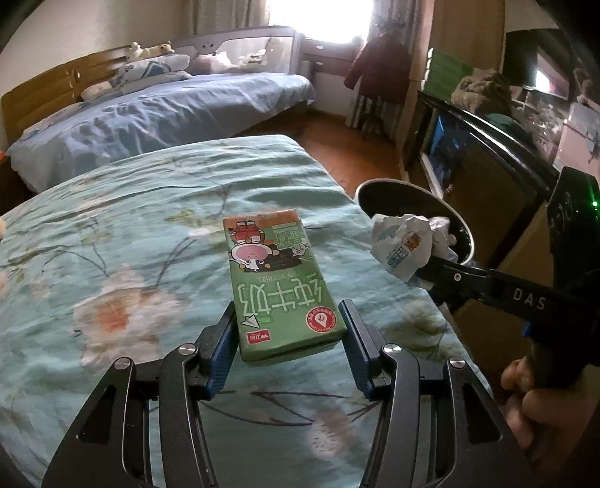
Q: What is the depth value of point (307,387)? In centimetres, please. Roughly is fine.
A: 12cm.
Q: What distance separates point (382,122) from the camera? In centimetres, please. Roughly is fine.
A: 205cm.
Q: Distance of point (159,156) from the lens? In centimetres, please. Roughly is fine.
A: 32cm.
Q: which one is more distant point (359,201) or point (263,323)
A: Point (359,201).
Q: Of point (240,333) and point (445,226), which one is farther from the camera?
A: Point (445,226).
